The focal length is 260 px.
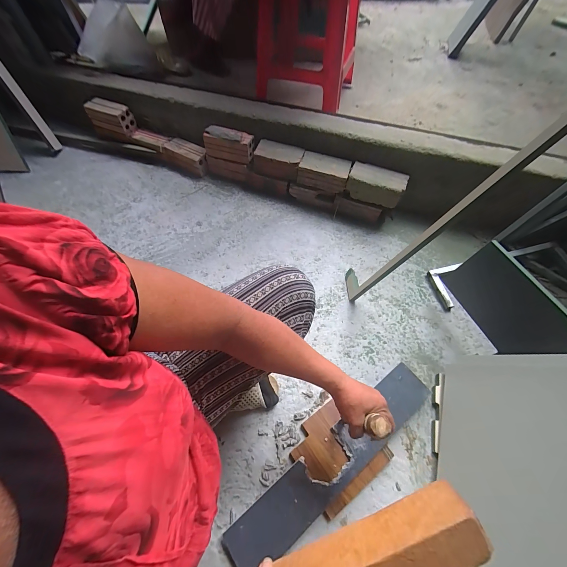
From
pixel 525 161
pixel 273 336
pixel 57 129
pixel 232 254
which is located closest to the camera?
pixel 273 336

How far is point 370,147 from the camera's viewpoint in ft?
2.762

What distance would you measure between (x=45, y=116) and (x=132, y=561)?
154.0 cm

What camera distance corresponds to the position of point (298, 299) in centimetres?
40.2

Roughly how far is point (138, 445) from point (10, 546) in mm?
67

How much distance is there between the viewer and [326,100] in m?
1.019

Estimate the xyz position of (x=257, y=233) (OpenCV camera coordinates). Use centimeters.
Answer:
(-9.1, -17.8, 91.2)

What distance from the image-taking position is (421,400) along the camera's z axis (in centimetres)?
62.2

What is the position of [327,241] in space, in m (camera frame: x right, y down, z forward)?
(0.155, -0.148, 0.900)

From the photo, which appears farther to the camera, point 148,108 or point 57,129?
point 57,129

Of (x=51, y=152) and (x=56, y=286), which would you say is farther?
(x=51, y=152)

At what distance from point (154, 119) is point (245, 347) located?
1.112 m

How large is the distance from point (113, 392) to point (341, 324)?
63.7 cm

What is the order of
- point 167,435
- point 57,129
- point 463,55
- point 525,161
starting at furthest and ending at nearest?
point 463,55 > point 57,129 > point 525,161 > point 167,435

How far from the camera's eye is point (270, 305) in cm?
39.4

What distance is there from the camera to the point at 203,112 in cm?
94.8

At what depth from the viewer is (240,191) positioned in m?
1.007

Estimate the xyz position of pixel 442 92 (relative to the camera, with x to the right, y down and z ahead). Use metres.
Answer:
(0.689, -0.829, 1.110)

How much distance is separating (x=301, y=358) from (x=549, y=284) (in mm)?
932

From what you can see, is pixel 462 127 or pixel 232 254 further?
pixel 462 127

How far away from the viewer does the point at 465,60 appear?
1269 mm

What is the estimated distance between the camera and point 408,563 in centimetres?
24.6

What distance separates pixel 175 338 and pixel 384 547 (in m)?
0.294
